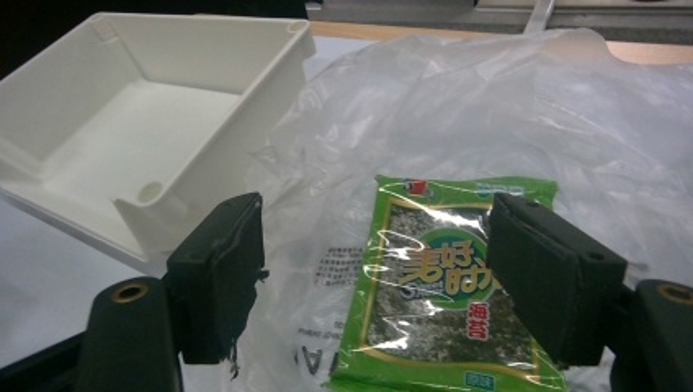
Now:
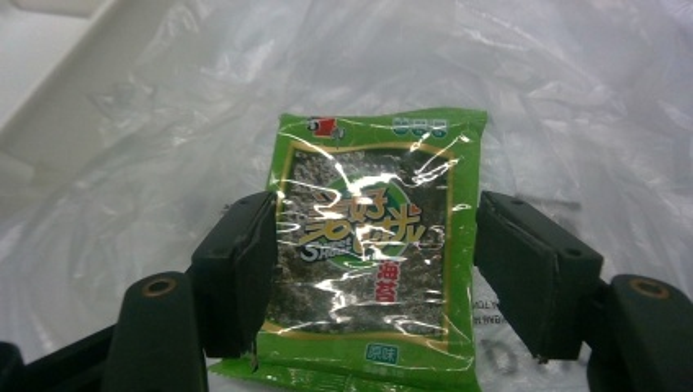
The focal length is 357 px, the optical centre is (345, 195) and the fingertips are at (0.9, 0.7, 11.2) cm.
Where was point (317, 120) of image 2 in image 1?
[412, 181]
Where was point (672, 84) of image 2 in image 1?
out of view
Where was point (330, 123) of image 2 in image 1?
[422, 184]
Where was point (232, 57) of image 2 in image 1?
[340, 128]
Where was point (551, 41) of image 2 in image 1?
[612, 128]
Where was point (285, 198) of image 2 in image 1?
[386, 245]
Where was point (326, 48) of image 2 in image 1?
[422, 125]
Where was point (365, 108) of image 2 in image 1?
[445, 173]
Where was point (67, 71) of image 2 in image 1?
[225, 133]
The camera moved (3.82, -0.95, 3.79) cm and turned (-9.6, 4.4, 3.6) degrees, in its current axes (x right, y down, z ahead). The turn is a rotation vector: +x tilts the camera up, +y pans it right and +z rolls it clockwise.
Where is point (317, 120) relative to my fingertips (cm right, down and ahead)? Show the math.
Match in image 1: (412, 181)
Lens distortion: small
With the camera's turn undone = (412, 181) rotated by (9.6, -4.4, -3.6) degrees = (382, 117)
Shift in x = 382 − 317 = 65 px
Pixels from centre = 382 − 345 = 37 px
Depth = (focal length × move right − pixels from centre × move ahead) ÷ shift = (357 × 3.82 − 37 × 3.79) ÷ 65 = (1363.74 − 140.23) ÷ 65 = 1223.51 ÷ 65 = 18.8 cm
Right of the camera = (x − centre x) × depth ÷ focal length = (317 − 345) × 18.8 ÷ 357 = -1.5 cm
Down from the camera = (y − centre y) × depth ÷ focal length = (120 − 195) × 18.8 ÷ 357 = -3.9 cm
Offset = (right, down, depth) − fingertips = (-1.5, -3.9, 18.8) − (0.9, 0.7, 11.2) = (-2.4, -4.6, 7.6) cm
Between the fingers? no
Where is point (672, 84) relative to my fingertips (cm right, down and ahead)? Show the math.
Match in image 1: out of view, so can't triangulate
Depth ≈ 16.1 cm
Right of the camera ≈ 14.9 cm
Down from the camera ≈ -5.1 cm
Offset = (right, down, depth) − fingertips = (14.9, -5.1, 16.1) − (0.9, 0.7, 11.2) = (14.0, -5.8, 4.9) cm
Between the fingers? no
